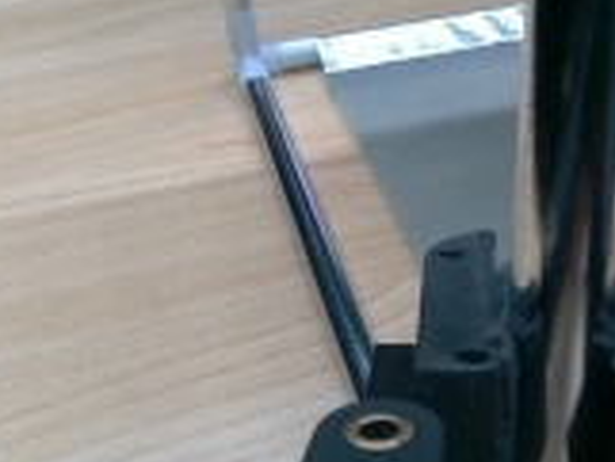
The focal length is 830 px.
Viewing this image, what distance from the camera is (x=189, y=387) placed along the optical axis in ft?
0.69

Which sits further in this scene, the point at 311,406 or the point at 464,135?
the point at 464,135

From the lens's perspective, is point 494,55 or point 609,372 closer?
point 609,372

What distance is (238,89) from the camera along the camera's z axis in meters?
0.33

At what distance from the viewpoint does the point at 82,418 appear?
0.21 metres

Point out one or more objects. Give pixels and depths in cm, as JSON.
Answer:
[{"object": "shiny upright post", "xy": [582, 28], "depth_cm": 6.3}]

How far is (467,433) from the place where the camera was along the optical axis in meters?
0.08

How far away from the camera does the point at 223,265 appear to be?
0.804 feet

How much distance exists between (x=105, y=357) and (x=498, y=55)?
0.20 m

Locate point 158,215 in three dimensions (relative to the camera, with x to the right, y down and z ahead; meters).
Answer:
(-0.044, -0.004, 0.268)

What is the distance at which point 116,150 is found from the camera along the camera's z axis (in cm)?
30.1

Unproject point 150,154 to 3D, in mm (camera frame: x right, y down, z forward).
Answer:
(-52, -26, 297)

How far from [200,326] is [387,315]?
0.05 metres

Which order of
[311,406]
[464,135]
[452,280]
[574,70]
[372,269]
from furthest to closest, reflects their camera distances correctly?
[464,135] > [372,269] > [311,406] > [452,280] > [574,70]

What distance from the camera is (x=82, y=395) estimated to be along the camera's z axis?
0.698 ft

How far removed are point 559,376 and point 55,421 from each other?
0.510 feet

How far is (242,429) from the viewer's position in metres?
0.20

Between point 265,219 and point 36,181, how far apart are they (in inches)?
3.26
